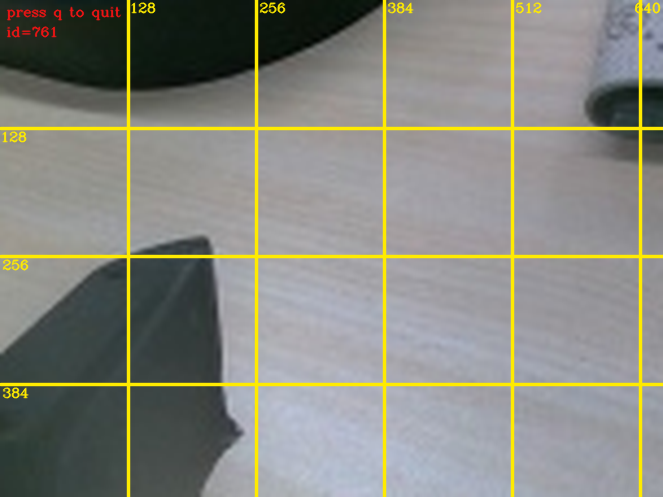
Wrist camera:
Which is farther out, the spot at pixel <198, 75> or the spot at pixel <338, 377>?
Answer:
spot at pixel <198, 75>
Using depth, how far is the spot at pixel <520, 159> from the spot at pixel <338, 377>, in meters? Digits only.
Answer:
0.058
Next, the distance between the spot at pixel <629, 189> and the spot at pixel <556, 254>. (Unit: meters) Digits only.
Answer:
0.020
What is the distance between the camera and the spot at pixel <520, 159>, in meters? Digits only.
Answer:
0.191
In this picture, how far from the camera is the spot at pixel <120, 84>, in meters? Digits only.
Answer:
0.241
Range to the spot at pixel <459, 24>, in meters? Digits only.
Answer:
0.219
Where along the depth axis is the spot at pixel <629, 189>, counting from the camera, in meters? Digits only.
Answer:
0.178
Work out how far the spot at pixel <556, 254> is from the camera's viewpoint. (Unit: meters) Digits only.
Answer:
0.176
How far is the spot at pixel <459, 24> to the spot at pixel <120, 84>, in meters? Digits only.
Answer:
0.084
